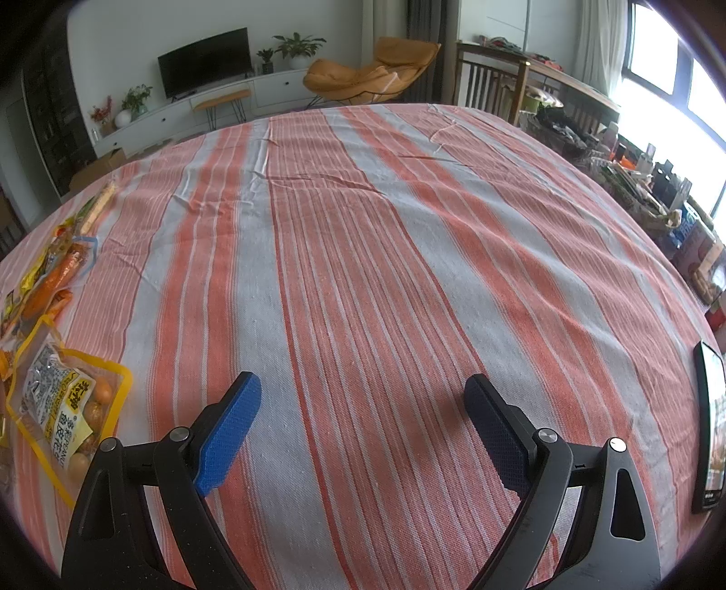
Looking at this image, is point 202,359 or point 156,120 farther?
point 156,120

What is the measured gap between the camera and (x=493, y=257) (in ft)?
0.507

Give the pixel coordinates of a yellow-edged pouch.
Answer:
(64, 409)

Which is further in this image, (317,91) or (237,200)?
(317,91)

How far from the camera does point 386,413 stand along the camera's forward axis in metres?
0.104

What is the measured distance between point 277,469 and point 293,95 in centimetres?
274.7

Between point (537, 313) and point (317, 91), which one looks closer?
point (537, 313)

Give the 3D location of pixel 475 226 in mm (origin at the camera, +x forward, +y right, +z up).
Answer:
(172, 78, 50)

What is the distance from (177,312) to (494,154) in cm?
33.2

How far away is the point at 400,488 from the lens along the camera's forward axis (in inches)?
3.38

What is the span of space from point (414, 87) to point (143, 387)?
2552mm

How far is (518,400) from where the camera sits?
10.3 centimetres

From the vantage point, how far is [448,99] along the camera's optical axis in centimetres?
177.0

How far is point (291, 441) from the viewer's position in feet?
0.320

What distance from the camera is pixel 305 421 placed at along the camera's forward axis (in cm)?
10.2

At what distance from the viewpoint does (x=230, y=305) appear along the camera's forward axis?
13.7cm

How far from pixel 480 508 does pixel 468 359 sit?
66mm

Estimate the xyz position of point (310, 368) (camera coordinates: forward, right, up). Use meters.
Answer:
(0.116, -0.021, -0.029)
